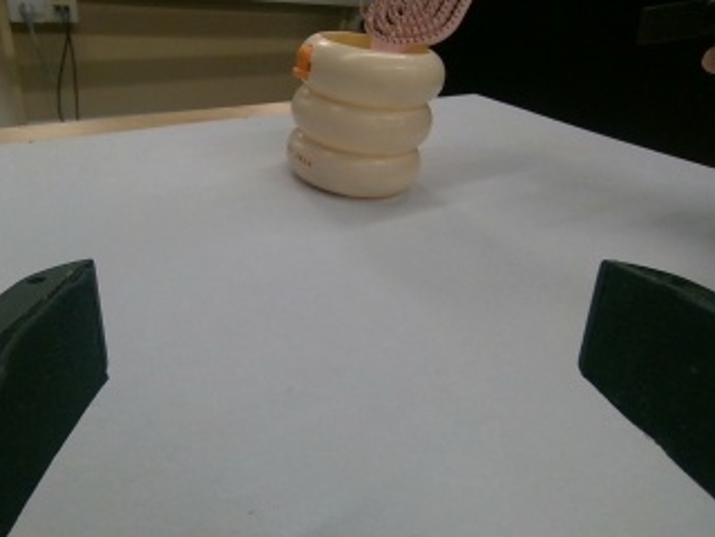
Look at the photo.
The physical width of the cream ribbed cup comes out to 0.097 meters.
Along the camera's viewing axis, the cream ribbed cup is 0.320 meters out.
